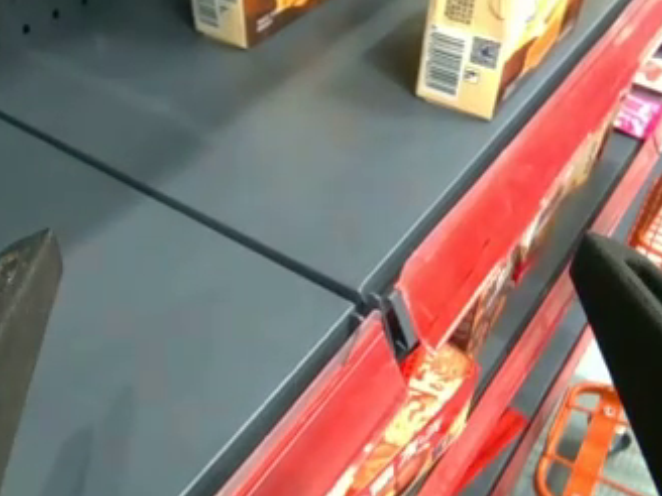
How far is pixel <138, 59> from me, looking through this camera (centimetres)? 41.6 cm
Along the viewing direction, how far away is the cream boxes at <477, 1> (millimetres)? 344 mm
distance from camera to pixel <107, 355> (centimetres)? 25.3 cm
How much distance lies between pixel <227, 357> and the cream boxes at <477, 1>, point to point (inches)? 8.6 in
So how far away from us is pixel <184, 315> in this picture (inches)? 10.6 in
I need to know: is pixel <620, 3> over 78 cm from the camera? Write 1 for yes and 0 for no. 0
